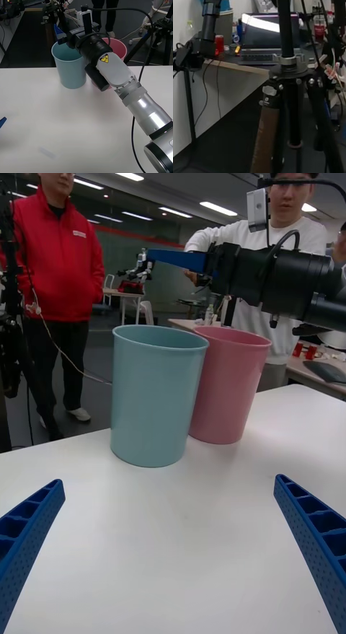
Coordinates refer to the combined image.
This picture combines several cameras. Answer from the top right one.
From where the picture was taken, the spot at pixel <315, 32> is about 1.88 m away.
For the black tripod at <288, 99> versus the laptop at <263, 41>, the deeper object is the laptop.
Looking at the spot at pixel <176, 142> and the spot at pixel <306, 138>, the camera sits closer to the spot at pixel <176, 142>.
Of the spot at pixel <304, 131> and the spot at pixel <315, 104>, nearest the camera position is the spot at pixel <315, 104>.
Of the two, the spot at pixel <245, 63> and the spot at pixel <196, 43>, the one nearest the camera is the spot at pixel <196, 43>.
